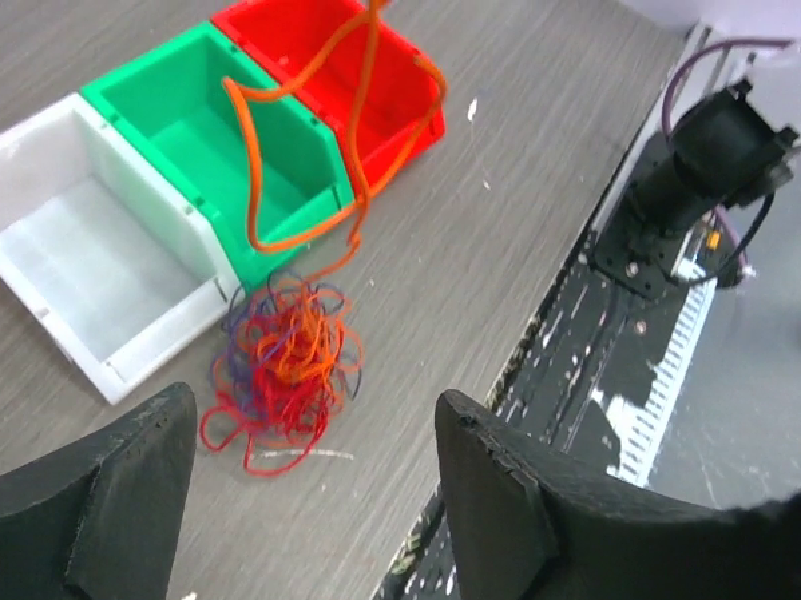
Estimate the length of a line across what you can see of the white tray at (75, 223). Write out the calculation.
Actual size ≈ 12.0 cm
Edges: (17, 295), (155, 171)
Size in the image = √((155 - 17)² + (295 - 171)²) = 186 px
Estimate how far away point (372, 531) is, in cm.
40.4
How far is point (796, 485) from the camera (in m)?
0.475
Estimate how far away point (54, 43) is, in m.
0.511
